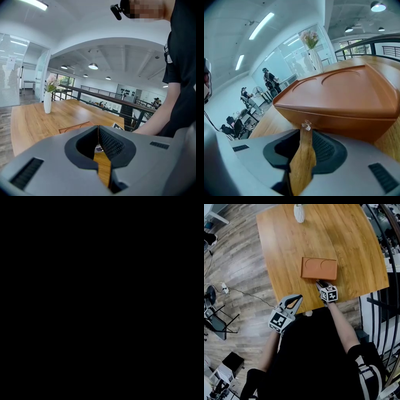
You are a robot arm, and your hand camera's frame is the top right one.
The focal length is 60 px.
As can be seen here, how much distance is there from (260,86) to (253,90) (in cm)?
58.7

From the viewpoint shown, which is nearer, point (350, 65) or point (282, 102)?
point (282, 102)

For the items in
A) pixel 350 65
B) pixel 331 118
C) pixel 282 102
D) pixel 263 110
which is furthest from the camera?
pixel 263 110

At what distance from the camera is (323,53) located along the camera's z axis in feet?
8.86

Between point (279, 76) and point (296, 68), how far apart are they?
3.709 ft

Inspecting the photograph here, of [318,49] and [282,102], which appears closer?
[282,102]

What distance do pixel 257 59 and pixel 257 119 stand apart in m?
3.45

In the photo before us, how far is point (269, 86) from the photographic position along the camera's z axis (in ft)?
6.17

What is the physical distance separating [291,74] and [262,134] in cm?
312.6

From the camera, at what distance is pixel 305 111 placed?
0.09 meters

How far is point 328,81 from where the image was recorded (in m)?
0.12

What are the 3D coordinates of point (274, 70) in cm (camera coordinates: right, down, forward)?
(-155.3, -154.5, 302.8)

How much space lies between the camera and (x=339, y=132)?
92mm

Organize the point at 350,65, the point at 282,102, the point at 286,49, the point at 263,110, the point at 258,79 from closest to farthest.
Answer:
the point at 282,102 → the point at 350,65 → the point at 286,49 → the point at 263,110 → the point at 258,79

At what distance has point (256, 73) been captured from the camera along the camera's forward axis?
3.42 m

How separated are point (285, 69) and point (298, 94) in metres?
3.23

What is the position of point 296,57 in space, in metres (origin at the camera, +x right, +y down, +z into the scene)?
(-0.276, -1.867, 2.499)

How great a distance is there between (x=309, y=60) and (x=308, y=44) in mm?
2459

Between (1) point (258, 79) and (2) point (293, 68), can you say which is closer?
(2) point (293, 68)

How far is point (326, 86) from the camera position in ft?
0.35

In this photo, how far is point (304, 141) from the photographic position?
114 mm

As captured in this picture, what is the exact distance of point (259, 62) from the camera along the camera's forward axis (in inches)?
116.05

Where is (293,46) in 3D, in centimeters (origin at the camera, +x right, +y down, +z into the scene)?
(-42.0, -232.5, 222.0)
